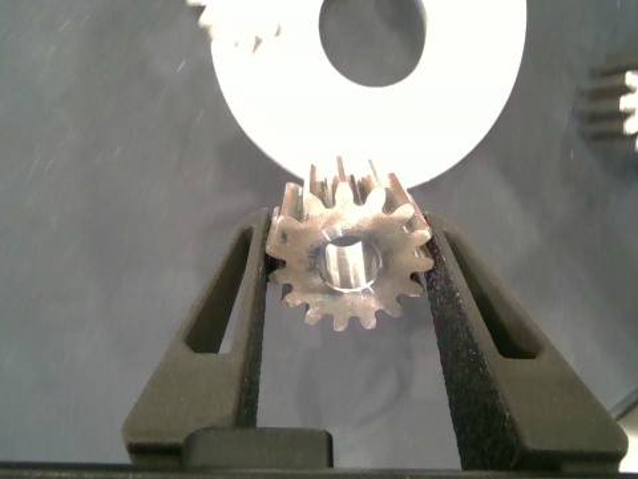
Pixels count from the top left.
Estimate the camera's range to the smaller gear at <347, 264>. 11.4 cm, roughly.
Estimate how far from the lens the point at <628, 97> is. It's 18.9 cm away.
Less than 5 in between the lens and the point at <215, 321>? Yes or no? Yes
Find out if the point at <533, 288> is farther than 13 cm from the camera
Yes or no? Yes
